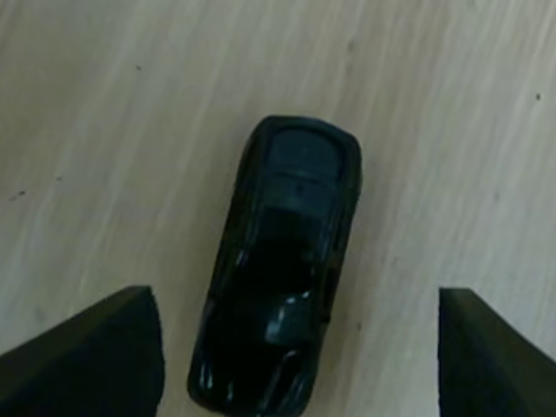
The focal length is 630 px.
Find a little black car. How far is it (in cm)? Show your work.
Position in the image: (274, 268)
Endpoints: (218, 255), (336, 284)
Span in the image = √((336 - 218)² + (284 - 255)²) = 122 px
Physical span ≈ 2.6 cm
Distance = focal length × physical span / span in the image = 630 × 2.6 / 122 = 13.4 cm
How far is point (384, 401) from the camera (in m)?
0.151
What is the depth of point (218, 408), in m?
0.133
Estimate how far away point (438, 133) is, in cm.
16.4
